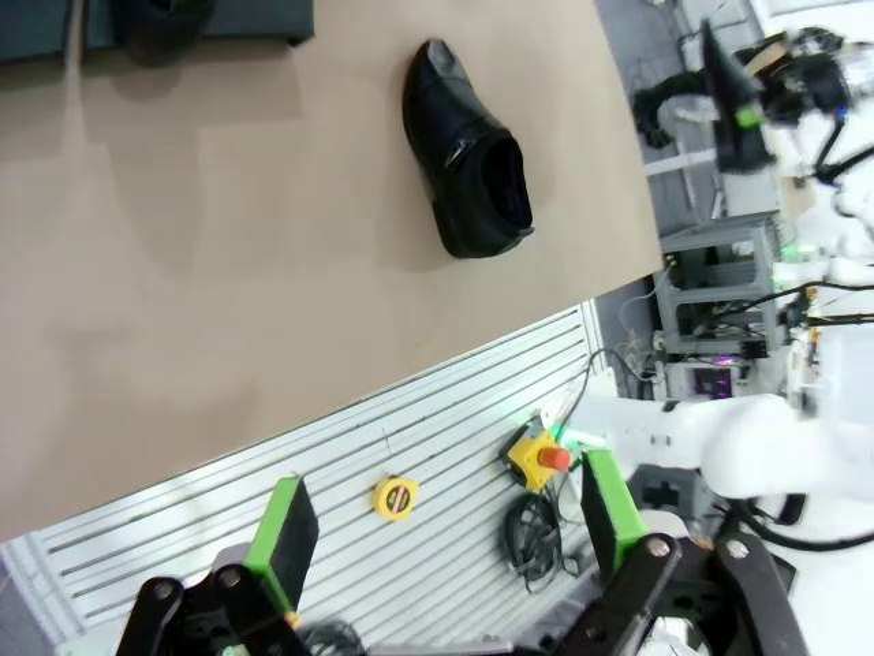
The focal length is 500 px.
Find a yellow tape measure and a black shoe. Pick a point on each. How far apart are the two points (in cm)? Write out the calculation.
Yellow tape measure: pixel (396, 492), depth ~ 66.6 cm
Black shoe: pixel (469, 156), depth ~ 48.8 cm
Difference in the image plane ~ 41.1 cm
Depth difference = 66.6 - 48.8 = 17.8 cm
Total distance = sqrt(difference in the image plane**2 + depth difference**2) = sqrt(41.1**2 + 17.8**2) = 44.8 cm
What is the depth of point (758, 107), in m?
0.543
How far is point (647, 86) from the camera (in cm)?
288.3
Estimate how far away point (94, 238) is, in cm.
33.8
